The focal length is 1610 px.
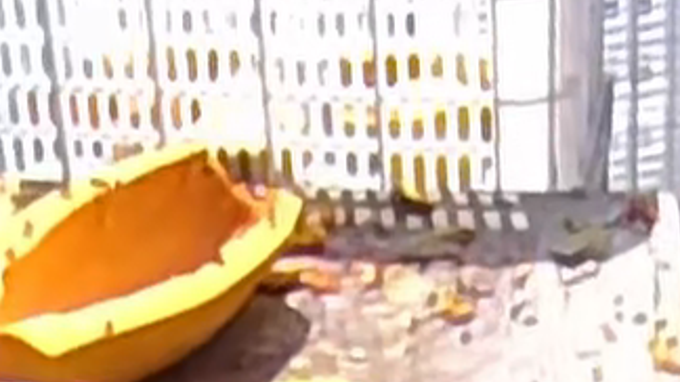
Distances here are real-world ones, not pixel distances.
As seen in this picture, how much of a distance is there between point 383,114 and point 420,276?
0.27 metres

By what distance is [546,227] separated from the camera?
96.2 centimetres

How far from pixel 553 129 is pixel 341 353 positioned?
0.34 meters

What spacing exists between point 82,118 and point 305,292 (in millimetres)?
358

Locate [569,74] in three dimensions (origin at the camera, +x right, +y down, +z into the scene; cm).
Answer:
(16.1, -8.2, 113.6)

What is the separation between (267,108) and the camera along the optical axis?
1.17 metres

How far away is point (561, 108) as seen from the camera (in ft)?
3.66

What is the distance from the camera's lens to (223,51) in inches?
44.43

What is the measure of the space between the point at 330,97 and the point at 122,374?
40.6 centimetres

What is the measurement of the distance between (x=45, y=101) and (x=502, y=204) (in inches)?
14.98

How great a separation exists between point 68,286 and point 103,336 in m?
0.05

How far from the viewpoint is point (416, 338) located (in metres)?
0.85

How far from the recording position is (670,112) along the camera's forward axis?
59.81 inches

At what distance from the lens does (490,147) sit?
3.715ft

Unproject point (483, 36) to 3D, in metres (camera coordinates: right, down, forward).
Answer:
(0.101, -0.109, 1.134)

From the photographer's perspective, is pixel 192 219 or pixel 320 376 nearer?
pixel 320 376

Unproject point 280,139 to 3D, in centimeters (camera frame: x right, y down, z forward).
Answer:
(-4.4, -3.8, 117.5)

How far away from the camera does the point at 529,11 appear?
3.550ft

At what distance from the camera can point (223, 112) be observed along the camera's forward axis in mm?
1169
